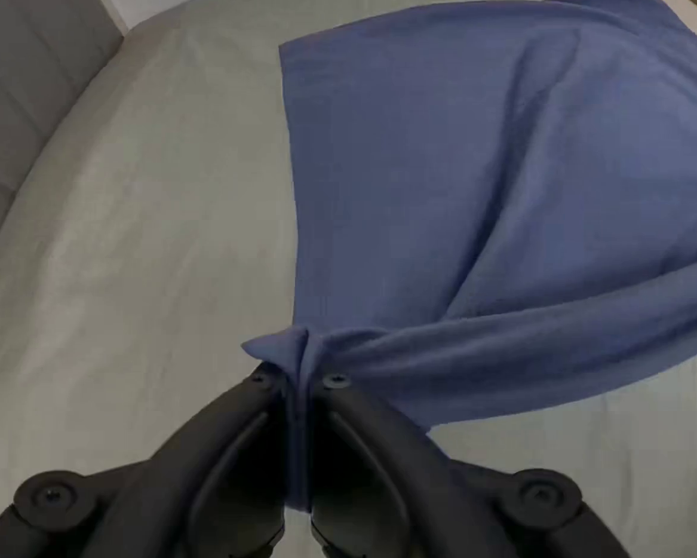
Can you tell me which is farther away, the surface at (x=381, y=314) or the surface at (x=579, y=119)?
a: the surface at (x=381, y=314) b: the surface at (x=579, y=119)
b: the surface at (x=579, y=119)
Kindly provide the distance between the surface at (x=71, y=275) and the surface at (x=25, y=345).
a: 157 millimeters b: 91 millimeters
b: 91 millimeters
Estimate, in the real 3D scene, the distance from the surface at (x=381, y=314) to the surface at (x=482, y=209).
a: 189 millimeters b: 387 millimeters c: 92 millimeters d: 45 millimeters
c: 92 millimeters
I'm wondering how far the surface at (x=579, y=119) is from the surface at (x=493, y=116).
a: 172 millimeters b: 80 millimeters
b: 80 millimeters
